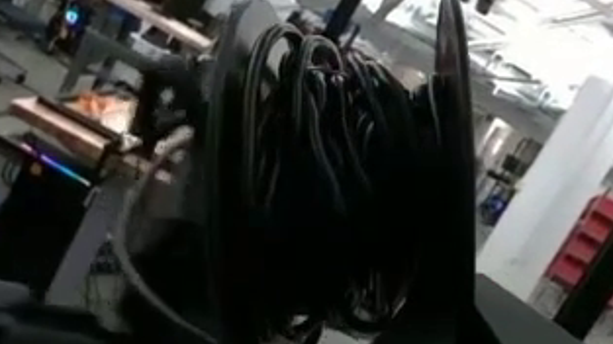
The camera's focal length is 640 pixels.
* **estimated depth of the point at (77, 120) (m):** 2.36
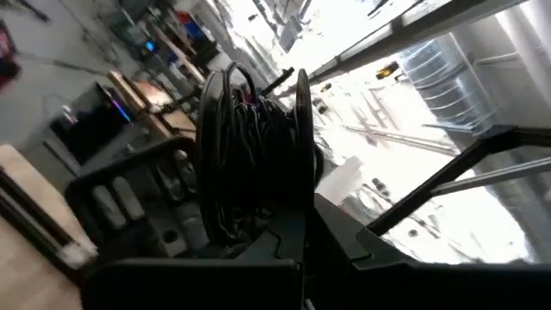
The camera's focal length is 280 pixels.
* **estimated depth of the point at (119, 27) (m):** 4.79
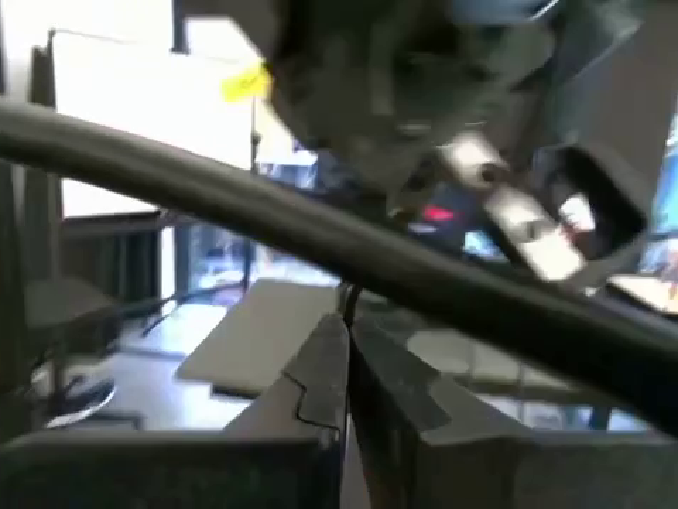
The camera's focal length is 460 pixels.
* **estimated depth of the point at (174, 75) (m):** 2.48
